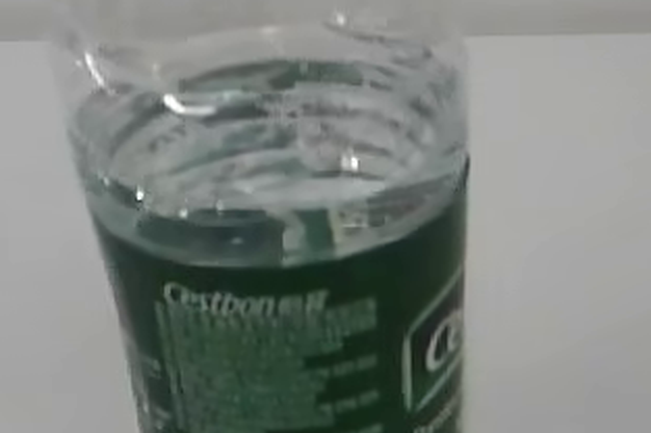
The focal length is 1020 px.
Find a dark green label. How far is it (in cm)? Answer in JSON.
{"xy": [298, 390], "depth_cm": 15.1}
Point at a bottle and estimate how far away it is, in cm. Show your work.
Pixel: (321, 292)
Edges: (100, 241), (464, 241)
Size in pixels = 464 - 100 = 364 px
Actual size ≈ 5.5 cm
Depth = focal length · actual size / size in pixels = 1020 · 5.5 / 364 = 15.4 cm
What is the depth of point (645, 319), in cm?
25.0
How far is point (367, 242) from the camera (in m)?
0.141
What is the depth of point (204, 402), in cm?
15.7
